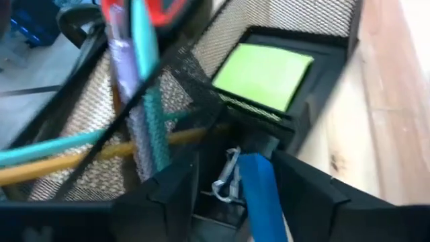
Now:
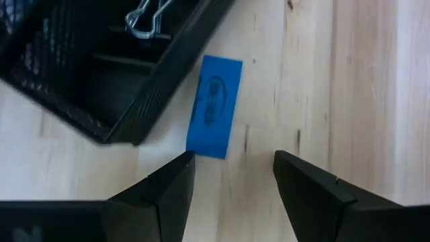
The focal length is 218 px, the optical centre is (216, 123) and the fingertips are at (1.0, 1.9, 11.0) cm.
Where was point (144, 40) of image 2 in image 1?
[227, 203]
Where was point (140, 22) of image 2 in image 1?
[222, 189]
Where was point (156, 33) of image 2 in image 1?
[234, 198]
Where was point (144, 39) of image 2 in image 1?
[227, 203]
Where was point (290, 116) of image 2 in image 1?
out of view
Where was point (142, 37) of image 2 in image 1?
[225, 201]
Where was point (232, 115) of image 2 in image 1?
out of view
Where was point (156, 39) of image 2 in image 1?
[235, 204]
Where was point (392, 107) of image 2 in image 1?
out of view
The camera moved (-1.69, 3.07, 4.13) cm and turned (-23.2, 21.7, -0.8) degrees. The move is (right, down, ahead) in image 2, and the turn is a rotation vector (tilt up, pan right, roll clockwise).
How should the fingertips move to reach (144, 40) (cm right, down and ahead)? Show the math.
Match in image 1: (227, 203)
Lens distortion: small
With the camera's turn undone = (227, 203) rotated by (23.2, -21.7, 0.8) degrees = (142, 112)
Disparity in y = 112 - 40 = 72 px
Pixels from centre = 112 - 123 = -11 px
Depth = (focal length * move down - pixels from centre * move ahead) / disparity = (218 * 3.07 - (-11) * 4.13) / 72 = (669.26 - (-45.43)) / 72 = 714.69 / 72 = 9.9 cm
Right of the camera = (x - centre x) * depth / focal length = (144 - 216) * 9.9 / 218 = -3.3 cm
Down from the camera = (y - centre y) * depth / focal length = (40 - 123) * 9.9 / 218 = -3.8 cm
From the fingertips = (right, down, depth) - fingertips = (-3.3, -3.8, 9.9) - (1.0, 1.9, 11.0) = (-4.3, -5.7, -1.1) cm
If I closed now, would that point be between the fingertips? no
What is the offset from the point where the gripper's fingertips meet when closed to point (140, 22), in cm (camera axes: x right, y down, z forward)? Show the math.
Match in image 1: (222, 189)
Lens distortion: small
With the camera's turn undone = (222, 189) rotated by (23.2, -21.7, 0.8) degrees = (136, 98)
Disparity in y = 98 - 22 = 76 px
Pixels from centre = 98 - 123 = -25 px
Depth = (focal length * move down - pixels from centre * move ahead) / disparity = (218 * 3.07 - (-25) * 4.13) / 76 = (669.26 - (-103.25)) / 76 = 772.51 / 76 = 10.2 cm
Right of the camera = (x - centre x) * depth / focal length = (140 - 216) * 10.2 / 218 = -3.6 cm
Down from the camera = (y - centre y) * depth / focal length = (22 - 123) * 10.2 / 218 = -4.7 cm
From the fingertips = (right, down, depth) - fingertips = (-3.6, -4.7, 10.2) - (1.0, 1.9, 11.0) = (-4.6, -6.6, -0.8) cm
If I closed now, would that point be between the fingertips? no
